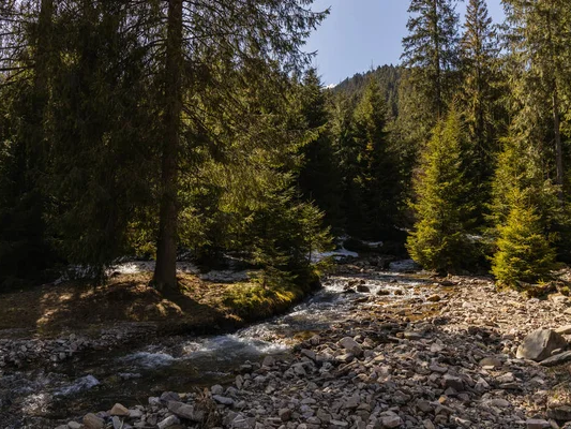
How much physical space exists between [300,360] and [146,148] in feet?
20.7

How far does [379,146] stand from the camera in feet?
97.1

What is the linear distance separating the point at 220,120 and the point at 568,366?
32.7 ft

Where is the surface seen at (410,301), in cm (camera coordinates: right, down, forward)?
(418, 292, 1297)

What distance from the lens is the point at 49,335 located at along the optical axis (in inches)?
348

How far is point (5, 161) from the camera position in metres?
12.6

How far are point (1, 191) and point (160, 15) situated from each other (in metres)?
7.76

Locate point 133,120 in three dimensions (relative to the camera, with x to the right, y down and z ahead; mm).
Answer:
(-3689, -2273, 9489)

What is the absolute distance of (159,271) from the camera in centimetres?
1163

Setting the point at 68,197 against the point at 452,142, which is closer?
the point at 68,197

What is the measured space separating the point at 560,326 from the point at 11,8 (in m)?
15.9

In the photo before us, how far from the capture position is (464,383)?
19.7 feet

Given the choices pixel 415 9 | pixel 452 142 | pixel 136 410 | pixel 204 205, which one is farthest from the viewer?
pixel 415 9

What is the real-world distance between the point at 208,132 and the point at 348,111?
959 inches

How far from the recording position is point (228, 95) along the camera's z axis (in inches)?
450

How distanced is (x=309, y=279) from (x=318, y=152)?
39.0 ft

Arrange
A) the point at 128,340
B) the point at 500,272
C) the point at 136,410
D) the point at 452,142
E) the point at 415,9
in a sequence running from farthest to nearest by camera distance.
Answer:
the point at 415,9 → the point at 452,142 → the point at 500,272 → the point at 128,340 → the point at 136,410

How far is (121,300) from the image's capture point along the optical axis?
431 inches

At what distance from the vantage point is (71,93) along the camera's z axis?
925 centimetres

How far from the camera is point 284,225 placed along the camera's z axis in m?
13.8

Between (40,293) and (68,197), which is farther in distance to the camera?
(40,293)

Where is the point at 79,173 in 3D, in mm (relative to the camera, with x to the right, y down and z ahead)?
(-4696, -941, 8944)

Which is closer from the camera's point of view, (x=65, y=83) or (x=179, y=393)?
(x=179, y=393)
